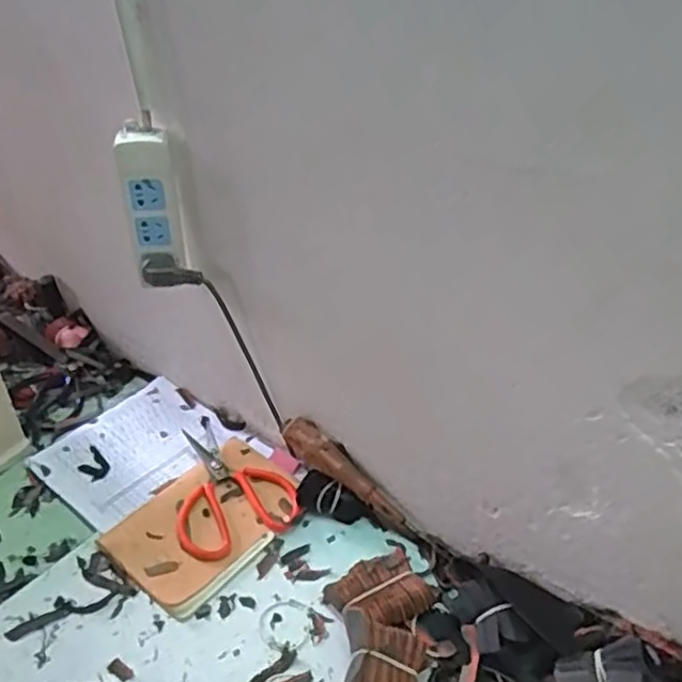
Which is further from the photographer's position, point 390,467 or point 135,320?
point 135,320

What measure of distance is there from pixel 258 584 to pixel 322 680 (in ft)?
0.392

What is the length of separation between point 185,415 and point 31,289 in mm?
349

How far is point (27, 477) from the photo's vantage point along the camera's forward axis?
2.736 feet

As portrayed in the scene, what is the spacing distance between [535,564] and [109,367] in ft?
2.081

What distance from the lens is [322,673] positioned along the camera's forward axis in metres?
0.636

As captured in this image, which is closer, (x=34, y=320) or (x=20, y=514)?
(x=20, y=514)

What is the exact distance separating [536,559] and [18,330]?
0.765m

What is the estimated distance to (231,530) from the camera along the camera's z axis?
29.65 inches

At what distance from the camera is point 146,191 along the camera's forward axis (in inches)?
27.05

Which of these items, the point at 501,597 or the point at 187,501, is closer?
the point at 501,597

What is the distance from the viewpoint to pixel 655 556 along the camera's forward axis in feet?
1.837

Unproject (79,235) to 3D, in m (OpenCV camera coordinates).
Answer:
(-0.455, -0.183, 1.209)

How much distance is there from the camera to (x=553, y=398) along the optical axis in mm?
547

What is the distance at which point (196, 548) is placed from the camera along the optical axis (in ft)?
2.405

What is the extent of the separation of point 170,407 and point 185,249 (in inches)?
10.63

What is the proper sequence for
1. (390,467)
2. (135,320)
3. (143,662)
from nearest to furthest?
(143,662)
(390,467)
(135,320)

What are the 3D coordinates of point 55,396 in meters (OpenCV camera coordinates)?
(-0.389, 0.075, 0.942)

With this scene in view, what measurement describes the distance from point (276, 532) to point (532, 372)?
35.1 centimetres

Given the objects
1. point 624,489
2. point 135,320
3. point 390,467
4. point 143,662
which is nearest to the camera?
point 624,489

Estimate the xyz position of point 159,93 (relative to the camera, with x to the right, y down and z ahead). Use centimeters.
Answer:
(-17.1, -23.3, 65.7)

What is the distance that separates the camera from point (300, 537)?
75.4cm

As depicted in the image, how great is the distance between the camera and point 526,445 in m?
0.595
